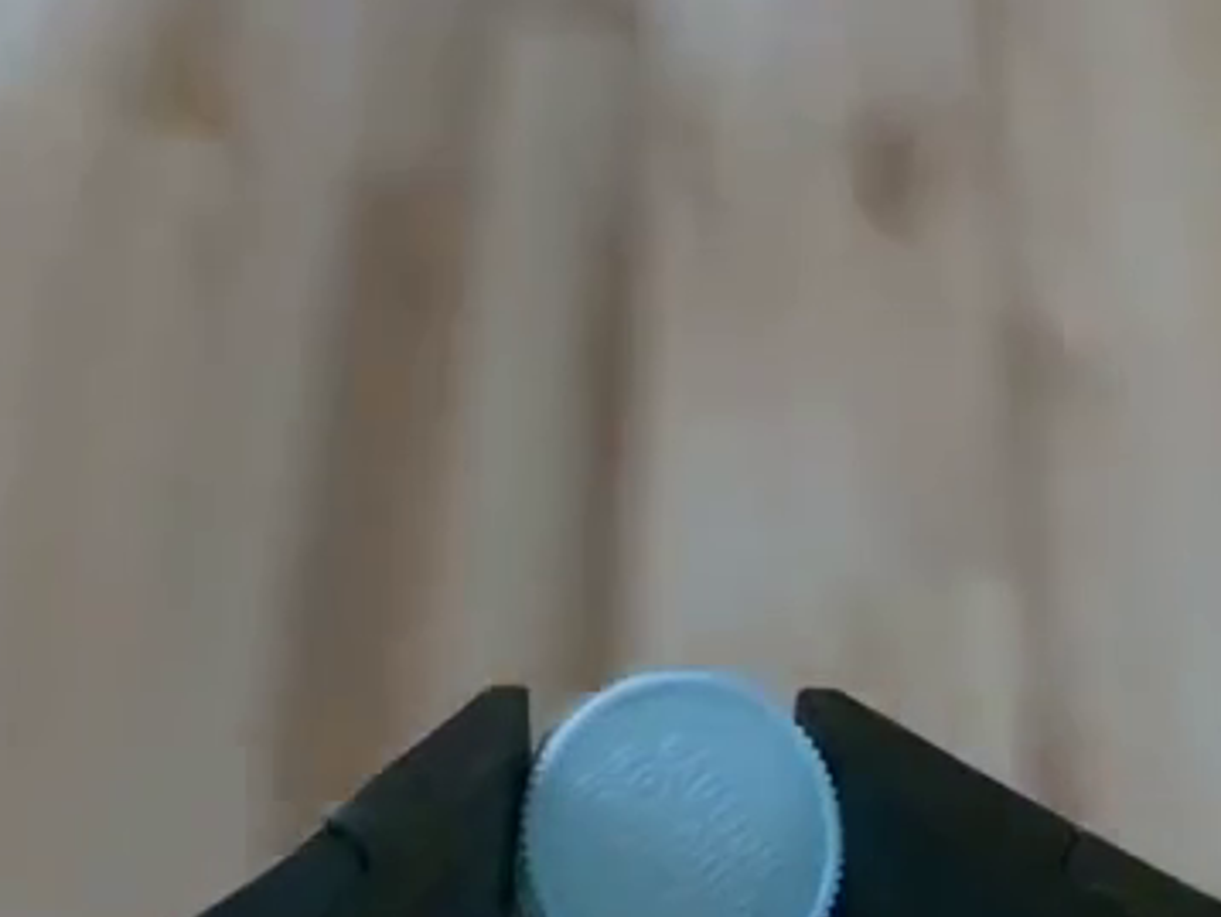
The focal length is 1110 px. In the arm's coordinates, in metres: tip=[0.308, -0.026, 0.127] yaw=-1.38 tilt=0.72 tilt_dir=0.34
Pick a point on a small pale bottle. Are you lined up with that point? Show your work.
Small pale bottle: pixel (677, 840)
Spot straight below the gripper: (683, 744)
Offset right in the image ≈ 0.000 m
Offset up in the image ≈ -0.011 m
Image right, in the arm's axes = (cos(yaw), sin(yaw)) = (cos(-1.38), sin(-1.38)) = (0.190, -0.982)
Image up, in the arm's axes = (-sin(yaw), cos(yaw)) = (0.982, 0.190)
Move = offset right × image right + offset up × image up = 0.000 × (0.190, -0.982) + (-0.011) × (0.982, 0.190) = (-0.011, -0.002) m
Target = tip + move = (0.308, -0.026) + (-0.011, -0.002) = (0.297, -0.028) m
Length of the move = √((-0.011)² + (-0.002)²) = 0.011 m
Lined up (within 0.02 m)? 0.011 < 0.02, so yes
